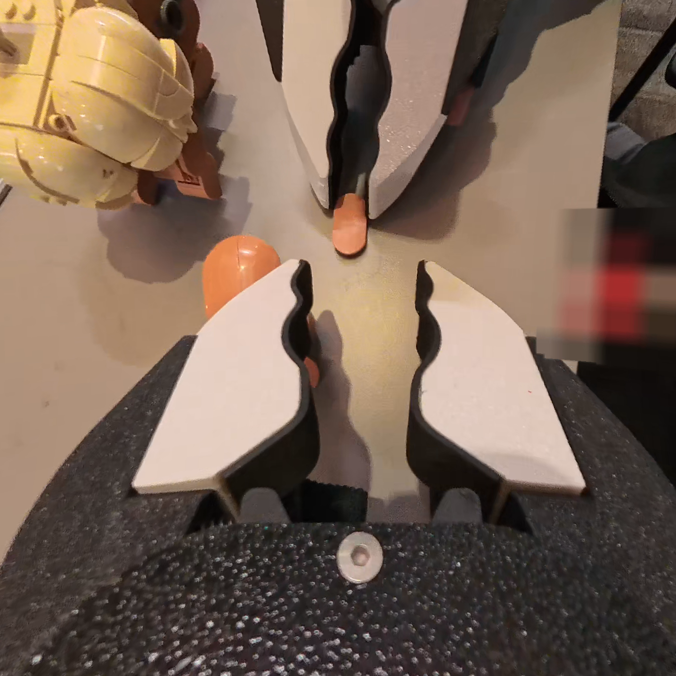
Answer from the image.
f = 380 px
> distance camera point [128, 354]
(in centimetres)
About 18.7 centimetres.
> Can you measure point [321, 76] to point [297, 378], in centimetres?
My estimate is 12.6 centimetres.
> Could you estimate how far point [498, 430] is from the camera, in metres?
0.070 metres.
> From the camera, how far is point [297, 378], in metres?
It's roughly 0.082 metres from the lens.
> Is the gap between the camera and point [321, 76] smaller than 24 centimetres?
Yes.
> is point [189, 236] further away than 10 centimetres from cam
Yes.
